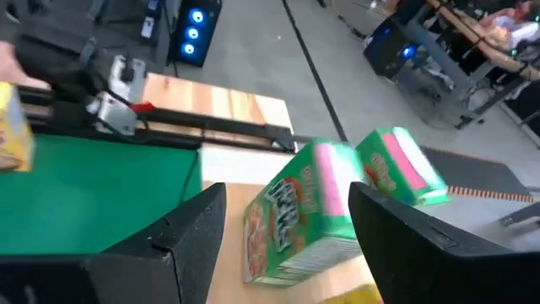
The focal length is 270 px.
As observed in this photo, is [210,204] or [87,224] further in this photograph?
[87,224]

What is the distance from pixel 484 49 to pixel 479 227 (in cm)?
148.9

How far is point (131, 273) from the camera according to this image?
0.147 feet

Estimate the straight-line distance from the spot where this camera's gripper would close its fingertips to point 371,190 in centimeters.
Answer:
2.9

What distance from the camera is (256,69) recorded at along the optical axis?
2230mm

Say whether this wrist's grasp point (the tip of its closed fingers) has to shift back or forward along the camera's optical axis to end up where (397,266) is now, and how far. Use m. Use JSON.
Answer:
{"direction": "back", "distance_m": 0.034}

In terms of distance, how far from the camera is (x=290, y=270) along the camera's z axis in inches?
8.03

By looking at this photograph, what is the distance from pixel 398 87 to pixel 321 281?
3.30m

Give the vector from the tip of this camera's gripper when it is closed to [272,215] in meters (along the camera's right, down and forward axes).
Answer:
(-0.007, 0.031, 0.103)

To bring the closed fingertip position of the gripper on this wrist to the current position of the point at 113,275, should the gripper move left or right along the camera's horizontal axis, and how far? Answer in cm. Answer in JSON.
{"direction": "left", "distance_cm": 3.3}

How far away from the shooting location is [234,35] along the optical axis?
2.42m

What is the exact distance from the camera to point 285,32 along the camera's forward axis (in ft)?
9.36

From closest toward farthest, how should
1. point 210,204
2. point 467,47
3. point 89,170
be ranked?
point 210,204 < point 89,170 < point 467,47

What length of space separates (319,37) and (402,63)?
94.5 centimetres

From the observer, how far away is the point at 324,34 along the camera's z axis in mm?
3219

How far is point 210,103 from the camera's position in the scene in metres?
0.56

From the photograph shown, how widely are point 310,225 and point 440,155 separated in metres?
2.87

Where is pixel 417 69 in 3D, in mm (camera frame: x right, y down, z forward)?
(1719, -935, 3188)

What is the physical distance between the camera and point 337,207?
0.526ft

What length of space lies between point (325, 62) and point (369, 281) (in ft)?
9.00

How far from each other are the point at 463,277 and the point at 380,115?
2.73 meters

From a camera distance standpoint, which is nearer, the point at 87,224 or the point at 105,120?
the point at 87,224

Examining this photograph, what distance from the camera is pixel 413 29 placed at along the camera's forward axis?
2876 mm

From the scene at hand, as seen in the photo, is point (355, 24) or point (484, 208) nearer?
point (484, 208)

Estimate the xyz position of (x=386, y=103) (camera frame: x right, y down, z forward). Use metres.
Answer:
(1.184, -0.472, 2.772)

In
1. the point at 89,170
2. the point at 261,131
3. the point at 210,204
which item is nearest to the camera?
the point at 210,204

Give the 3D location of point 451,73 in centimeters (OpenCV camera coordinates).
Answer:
(173.2, -73.2, 259.7)
